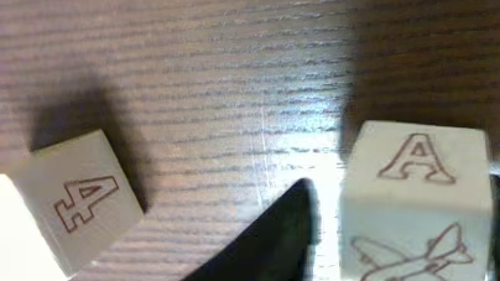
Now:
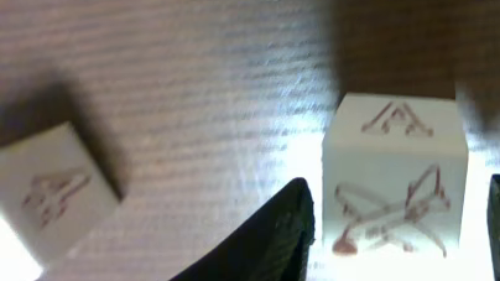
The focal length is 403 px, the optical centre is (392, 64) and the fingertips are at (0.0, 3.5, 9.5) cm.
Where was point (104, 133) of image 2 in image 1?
[136, 140]
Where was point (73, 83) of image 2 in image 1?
[111, 89]
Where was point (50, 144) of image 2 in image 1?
[82, 149]
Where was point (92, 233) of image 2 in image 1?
[115, 243]
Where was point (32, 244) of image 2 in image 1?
[59, 250]
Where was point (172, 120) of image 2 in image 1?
[203, 131]
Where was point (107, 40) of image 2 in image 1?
[147, 48]
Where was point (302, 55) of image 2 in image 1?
[339, 72]
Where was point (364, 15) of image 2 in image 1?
[403, 34]
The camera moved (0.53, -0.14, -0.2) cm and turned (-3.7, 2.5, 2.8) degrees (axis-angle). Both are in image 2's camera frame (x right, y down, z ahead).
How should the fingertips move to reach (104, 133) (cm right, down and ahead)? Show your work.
Match in image 1: (136, 140)
Lens distortion: small
With the camera's turn undone = (136, 140) rotated by (3.7, -2.5, -2.8) degrees = (117, 128)
Disparity in x = 117 - 104 = 13 px
Pixels from centre = 117 - 392 = -275 px
Depth = (focal length * move right - pixels from centre * move ahead) / disparity = (403 * 0.53 - (-275) * (-0.2)) / 13 = (213.59 - 55) / 13 = 158.59 / 13 = 12.2 cm
Right of the camera = (x - centre x) * depth / focal length = (104 - 392) * 12.2 / 403 = -8.7 cm
Down from the camera = (y - centre y) * depth / focal length = (133 - 64) * 12.2 / 403 = 2.1 cm
From the fingertips = (right, down, depth) - fingertips = (-8.7, 2.1, 12.2) - (0.0, 3.5, 9.5) = (-8.7, -1.4, 2.7) cm
Between the fingers? no
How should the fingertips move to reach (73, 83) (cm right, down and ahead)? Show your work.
Match in image 1: (111, 89)
Lens distortion: small
With the camera's turn undone = (111, 89) rotated by (3.7, -2.5, -2.8) degrees = (86, 78)
Disparity in x = 86 - 73 = 13 px
Pixels from centre = 86 - 392 = -306 px
Depth = (focal length * move right - pixels from centre * move ahead) / disparity = (403 * 0.53 - (-306) * (-0.2)) / 13 = (213.59 - 61.2) / 13 = 152.39 / 13 = 11.7 cm
Right of the camera: about -9.4 cm
Down from the camera: about 0.6 cm
From the fingertips = (right, down, depth) - fingertips = (-9.4, 0.6, 11.7) - (0.0, 3.5, 9.5) = (-9.4, -2.9, 2.2) cm
Between the fingers? no
